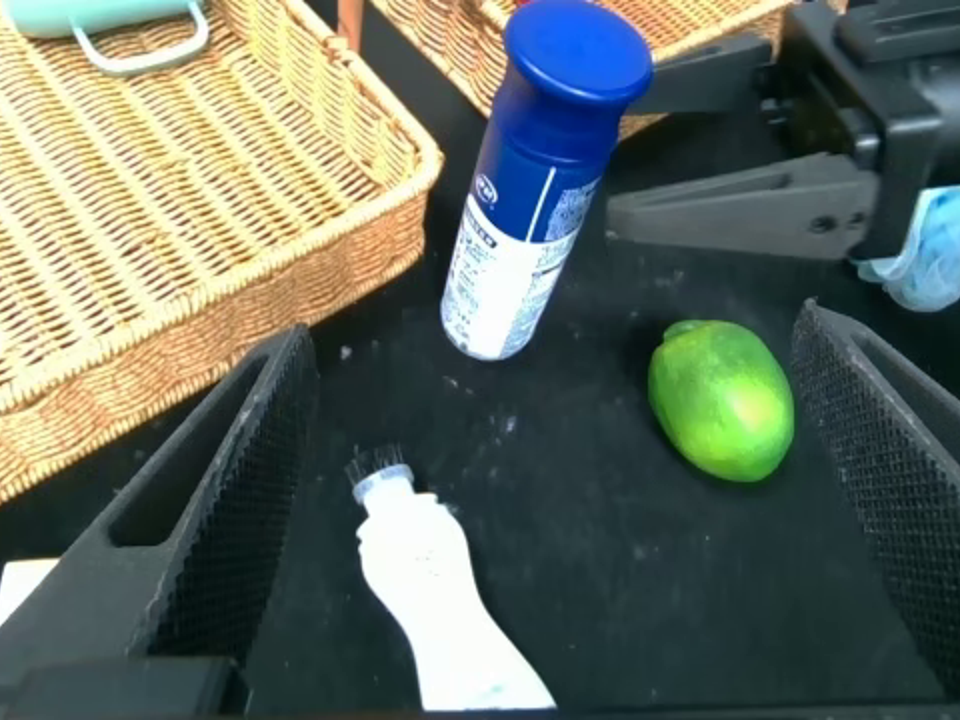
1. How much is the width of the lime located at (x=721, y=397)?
approximately 6.5 cm
